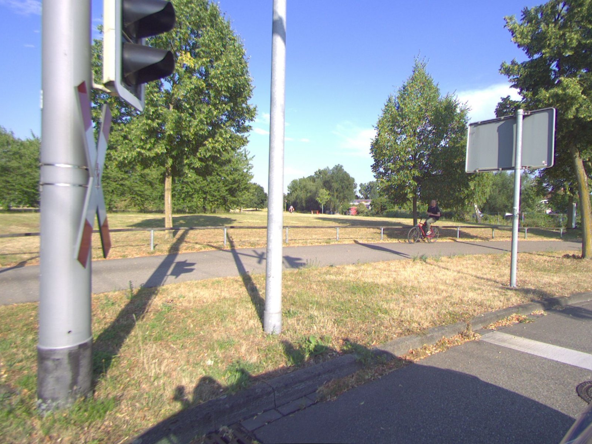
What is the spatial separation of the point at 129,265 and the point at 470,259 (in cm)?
953

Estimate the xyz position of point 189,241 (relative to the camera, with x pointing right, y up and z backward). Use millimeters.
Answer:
(-3892, -668, -13654)

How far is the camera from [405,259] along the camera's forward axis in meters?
10.3

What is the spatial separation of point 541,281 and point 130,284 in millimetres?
8174

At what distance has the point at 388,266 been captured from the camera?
9.23m

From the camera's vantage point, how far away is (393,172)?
63.9ft

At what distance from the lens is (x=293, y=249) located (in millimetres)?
12262

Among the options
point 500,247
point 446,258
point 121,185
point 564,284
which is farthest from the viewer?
point 121,185

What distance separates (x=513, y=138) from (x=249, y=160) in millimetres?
35286

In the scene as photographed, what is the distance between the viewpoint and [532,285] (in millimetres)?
7058

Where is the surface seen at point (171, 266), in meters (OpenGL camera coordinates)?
(-2.97, -1.03, -8.96)

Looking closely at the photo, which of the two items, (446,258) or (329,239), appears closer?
(446,258)

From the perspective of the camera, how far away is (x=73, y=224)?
20659 mm

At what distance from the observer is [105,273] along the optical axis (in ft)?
26.8

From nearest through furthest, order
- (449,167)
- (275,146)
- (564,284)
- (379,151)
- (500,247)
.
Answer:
1. (275,146)
2. (564,284)
3. (500,247)
4. (449,167)
5. (379,151)

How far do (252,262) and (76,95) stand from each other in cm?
739

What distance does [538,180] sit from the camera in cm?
2207

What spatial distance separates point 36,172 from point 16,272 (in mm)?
36150

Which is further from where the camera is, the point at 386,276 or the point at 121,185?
the point at 121,185

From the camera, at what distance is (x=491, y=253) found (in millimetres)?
12274

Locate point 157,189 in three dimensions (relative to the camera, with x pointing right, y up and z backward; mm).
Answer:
(-14552, 3339, -39347)

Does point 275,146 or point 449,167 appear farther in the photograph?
point 449,167

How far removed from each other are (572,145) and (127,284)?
43.0 ft
